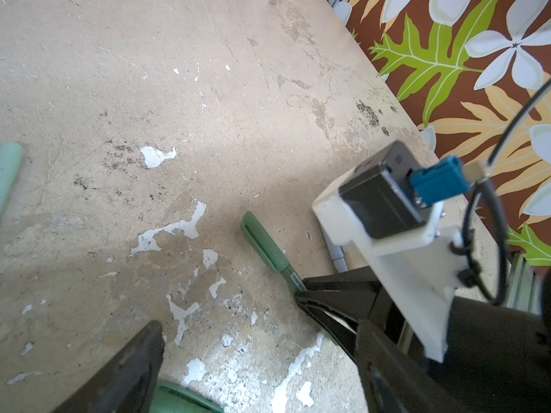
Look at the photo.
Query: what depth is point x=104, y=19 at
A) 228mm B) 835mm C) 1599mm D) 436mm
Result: A
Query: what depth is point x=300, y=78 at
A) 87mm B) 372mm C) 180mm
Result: B
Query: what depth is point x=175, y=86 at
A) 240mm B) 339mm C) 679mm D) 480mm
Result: A
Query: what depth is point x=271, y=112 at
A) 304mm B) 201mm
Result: A
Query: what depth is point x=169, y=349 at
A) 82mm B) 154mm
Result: B
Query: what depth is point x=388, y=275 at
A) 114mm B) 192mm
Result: A
